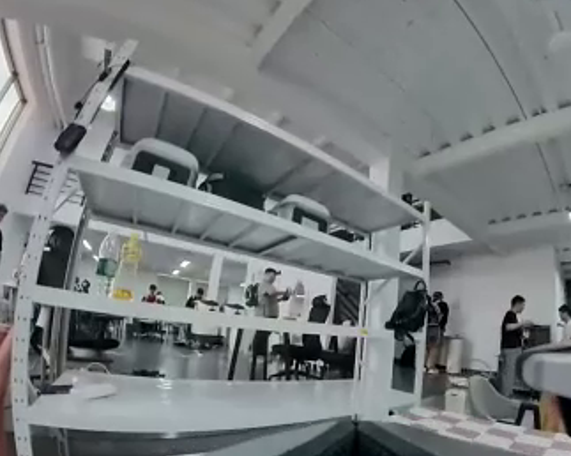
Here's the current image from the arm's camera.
1. Which is further into the scene, the surface at (x=213, y=273) or the surface at (x=568, y=156)?
The surface at (x=213, y=273).
2. Quick one: depth of the surface at (x=388, y=163)?
About 260 centimeters.
3. Which sits closer to the camera, the surface at (x=131, y=198) or the surface at (x=356, y=69), in this frame?
The surface at (x=131, y=198).
4. What distance is the surface at (x=555, y=114) from the camera at?
About 159 centimeters.
5. So how far away from us is the surface at (x=534, y=128) in this picture?
About 176 centimeters.
